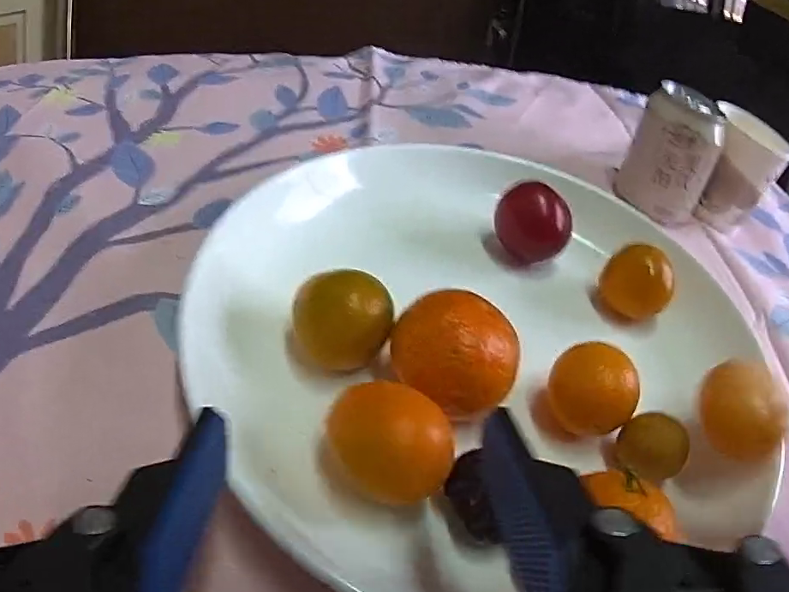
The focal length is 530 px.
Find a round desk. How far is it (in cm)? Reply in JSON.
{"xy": [35, 375], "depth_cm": 18.0}
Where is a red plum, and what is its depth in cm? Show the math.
Location: (532, 223)
Endpoints: (527, 181), (538, 264)
Apparent span = sqrt((538 - 527)**2 + (264 - 181)**2) = 84 px
Physical span ~ 4.1 cm
Distance from the camera = focal length * physical span / apparent span = 530 * 4.1 / 84 = 25.9 cm
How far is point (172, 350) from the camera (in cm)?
19.7
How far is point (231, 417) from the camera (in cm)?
15.4
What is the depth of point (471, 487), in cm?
14.7
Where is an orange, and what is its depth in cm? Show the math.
Location: (391, 439)
Endpoints: (328, 413), (448, 473)
Apparent span = sqrt((448 - 328)**2 + (473 - 413)**2) = 134 px
Physical span ~ 3.9 cm
Distance from the camera = focal length * physical span / apparent span = 530 * 3.9 / 134 = 15.4 cm
